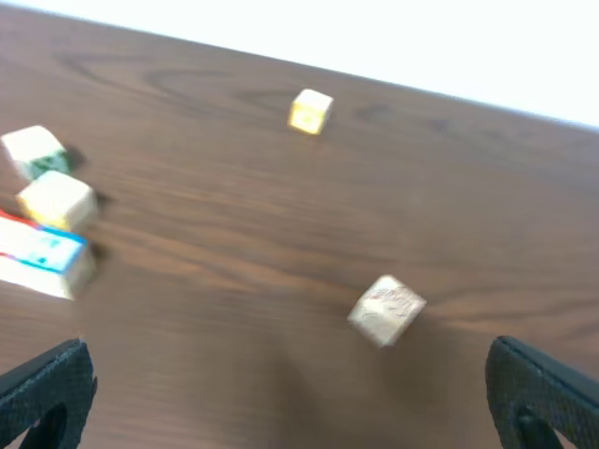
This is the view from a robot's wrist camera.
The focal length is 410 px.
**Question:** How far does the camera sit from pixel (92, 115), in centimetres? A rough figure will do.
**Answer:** 38 cm

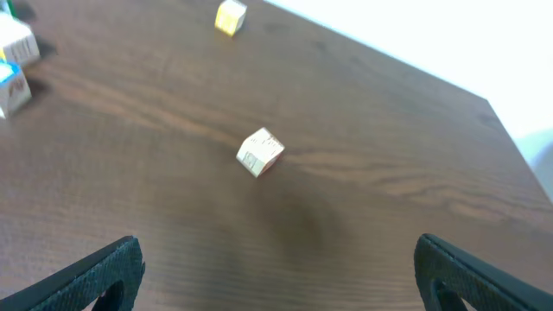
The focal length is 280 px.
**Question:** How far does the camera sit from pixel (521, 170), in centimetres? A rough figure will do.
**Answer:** 53 cm

